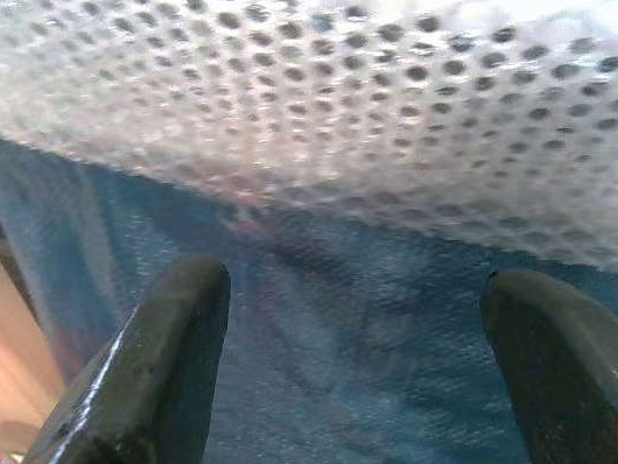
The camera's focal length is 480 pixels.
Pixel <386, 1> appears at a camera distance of 9.2 cm.
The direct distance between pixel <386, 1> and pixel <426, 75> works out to 1.8 cm.
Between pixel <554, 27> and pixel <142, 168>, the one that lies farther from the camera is pixel <142, 168>.
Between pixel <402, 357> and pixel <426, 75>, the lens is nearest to pixel <426, 75>.
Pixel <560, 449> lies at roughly 7.0 cm from the camera.
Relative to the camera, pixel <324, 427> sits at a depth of 21.9 cm.
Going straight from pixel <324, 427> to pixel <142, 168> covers 14.4 cm.
